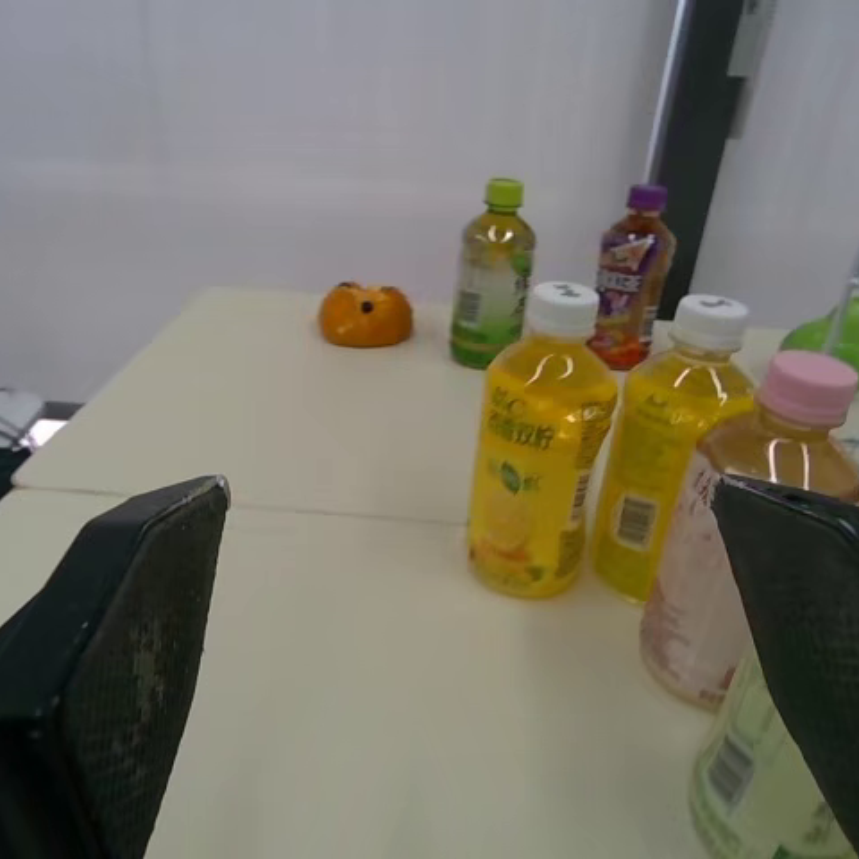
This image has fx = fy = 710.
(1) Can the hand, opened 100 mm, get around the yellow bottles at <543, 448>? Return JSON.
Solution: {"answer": true}
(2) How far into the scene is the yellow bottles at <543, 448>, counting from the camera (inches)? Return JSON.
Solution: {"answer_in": 12.3}
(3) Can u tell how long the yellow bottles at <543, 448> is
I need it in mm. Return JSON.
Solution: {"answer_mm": 155}
